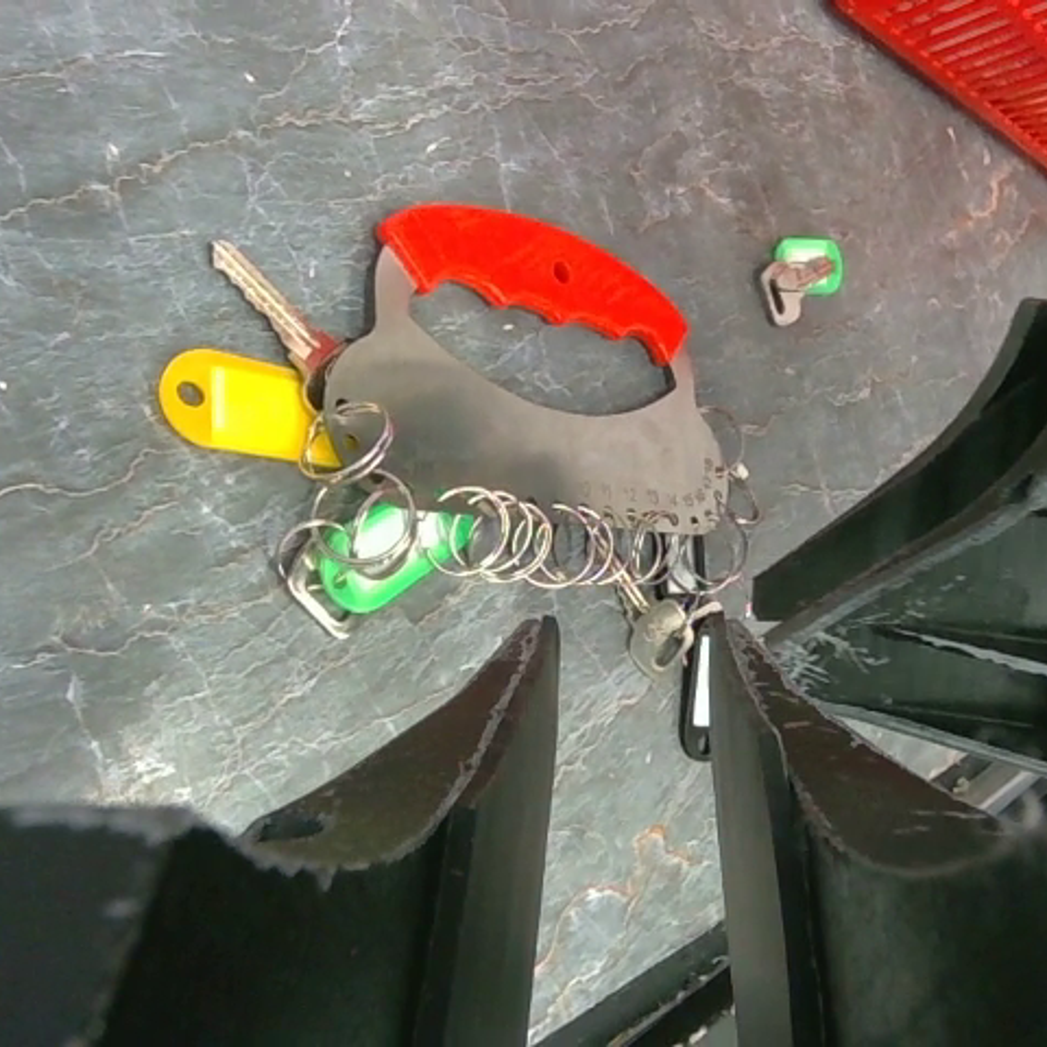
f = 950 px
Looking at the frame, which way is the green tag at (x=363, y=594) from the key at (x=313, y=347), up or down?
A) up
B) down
B
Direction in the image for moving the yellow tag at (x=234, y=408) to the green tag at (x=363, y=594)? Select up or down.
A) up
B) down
B
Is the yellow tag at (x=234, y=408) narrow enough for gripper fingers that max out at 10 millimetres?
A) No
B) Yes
A
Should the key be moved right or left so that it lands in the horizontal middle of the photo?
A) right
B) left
A
